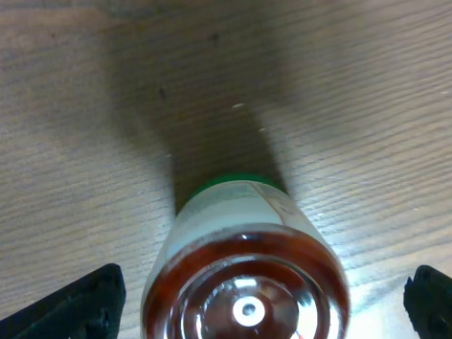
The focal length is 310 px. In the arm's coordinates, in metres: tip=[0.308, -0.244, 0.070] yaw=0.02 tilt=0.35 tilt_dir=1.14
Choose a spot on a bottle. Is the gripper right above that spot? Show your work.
Bottle: pixel (246, 282)
Going straight down, the gripper lands at: (261, 282)
Gap right in the image ≈ -0.005 m
Gap up in the image ≈ 0.001 m
Image right, in the arm's axes = (cos(yaw), sin(yaw)) = (cos(0.02), sin(0.02)) = (1.000, 0.020)
Image up, in the arm's axes = (-sin(yaw), cos(yaw)) = (-0.020, 1.000)
Move = gap right × image right + gap up × image up = -0.005 × (1.000, 0.020) + 0.001 × (-0.020, 1.000) = (-0.005, 0.001) m
Goal = tip + move = (0.308, -0.244) + (-0.005, 0.001) = (0.303, -0.243) m
Distance to move = √((-0.005)² + 0.001²) = 0.005 m
Lined up (within 0.02 m)? 0.005 < 0.02, so yes
